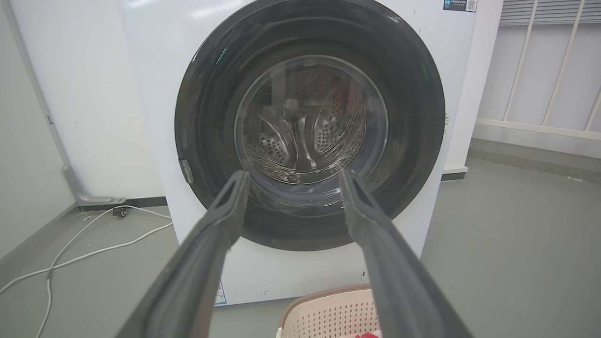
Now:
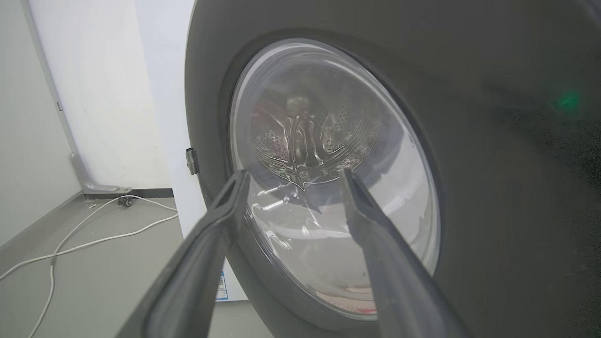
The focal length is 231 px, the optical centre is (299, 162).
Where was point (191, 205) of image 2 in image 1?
[186, 214]
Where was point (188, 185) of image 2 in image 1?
[182, 193]
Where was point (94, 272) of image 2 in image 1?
[91, 283]
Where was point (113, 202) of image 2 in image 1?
[108, 212]
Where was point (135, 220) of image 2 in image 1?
[131, 230]
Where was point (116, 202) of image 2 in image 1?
[111, 212]
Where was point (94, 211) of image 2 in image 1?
[89, 222]
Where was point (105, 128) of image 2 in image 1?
[97, 139]
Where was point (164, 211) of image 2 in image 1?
[159, 220]
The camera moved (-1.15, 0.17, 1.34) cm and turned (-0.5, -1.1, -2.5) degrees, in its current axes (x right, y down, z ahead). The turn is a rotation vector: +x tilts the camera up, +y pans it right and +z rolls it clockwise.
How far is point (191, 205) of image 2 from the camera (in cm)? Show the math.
In image 1: (186, 214)
Lens distortion: small
Without the rotation = (186, 214) rotated by (0.5, 1.1, 2.5) degrees = (190, 207)
Shift in y = 207 - 205 = 2 px, too small to triangulate
Depth by eye ≈ 48.0 cm
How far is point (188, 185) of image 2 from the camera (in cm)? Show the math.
In image 1: (182, 193)
Lens distortion: small
Without the rotation = (182, 193) rotated by (0.5, 1.1, 2.5) degrees = (186, 186)
Shift in x = 186 - 188 = -2 px, too small to triangulate
Depth by eye ≈ 46.1 cm
